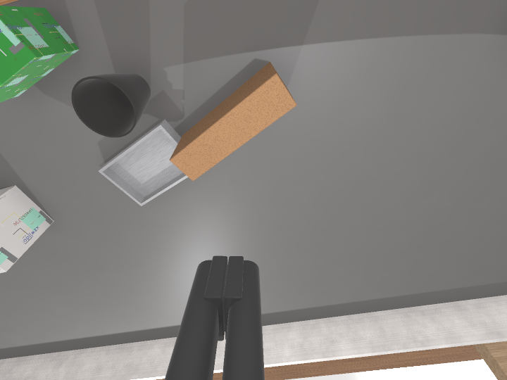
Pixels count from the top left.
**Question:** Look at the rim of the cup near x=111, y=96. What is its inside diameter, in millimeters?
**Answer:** 64 mm.

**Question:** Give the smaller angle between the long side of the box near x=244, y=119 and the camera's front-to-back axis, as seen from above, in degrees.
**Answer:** 55°.

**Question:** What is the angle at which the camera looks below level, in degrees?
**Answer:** 54°.

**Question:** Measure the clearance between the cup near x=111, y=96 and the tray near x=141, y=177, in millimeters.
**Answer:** 28 mm.

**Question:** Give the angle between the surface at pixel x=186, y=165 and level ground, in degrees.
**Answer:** 0°.

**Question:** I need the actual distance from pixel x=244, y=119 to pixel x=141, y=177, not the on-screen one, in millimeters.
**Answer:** 242 mm.

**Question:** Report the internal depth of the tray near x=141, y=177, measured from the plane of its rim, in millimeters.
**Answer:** 19 mm.

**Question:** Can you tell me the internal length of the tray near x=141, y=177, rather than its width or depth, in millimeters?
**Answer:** 133 mm.

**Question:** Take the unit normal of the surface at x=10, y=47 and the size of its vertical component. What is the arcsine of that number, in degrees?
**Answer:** 90°.

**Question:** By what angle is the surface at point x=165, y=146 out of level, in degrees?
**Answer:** 0°.

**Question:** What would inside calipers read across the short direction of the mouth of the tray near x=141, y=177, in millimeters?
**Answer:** 82 mm.

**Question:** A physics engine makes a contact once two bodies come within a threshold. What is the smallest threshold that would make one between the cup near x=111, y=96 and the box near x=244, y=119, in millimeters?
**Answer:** 55 mm.

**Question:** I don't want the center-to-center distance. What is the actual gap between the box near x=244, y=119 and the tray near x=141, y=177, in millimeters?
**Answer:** 5 mm.

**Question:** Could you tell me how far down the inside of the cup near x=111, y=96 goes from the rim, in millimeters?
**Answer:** 85 mm.

